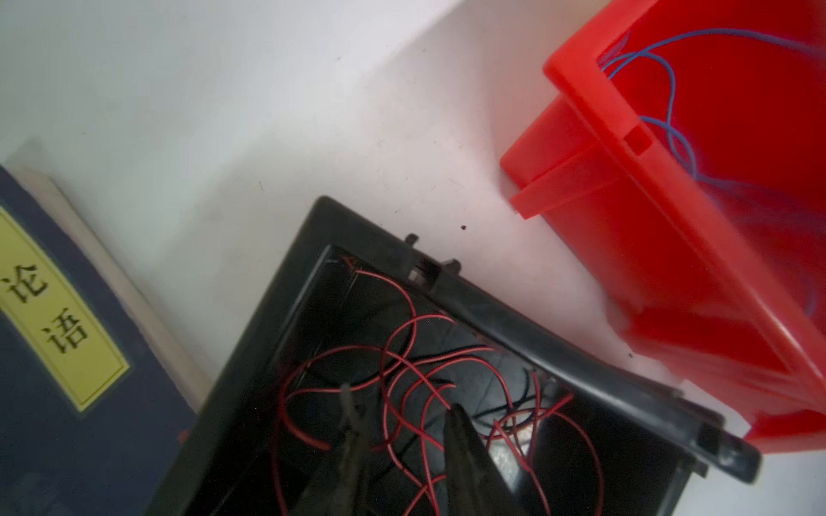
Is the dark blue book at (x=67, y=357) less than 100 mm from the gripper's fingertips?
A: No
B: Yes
A
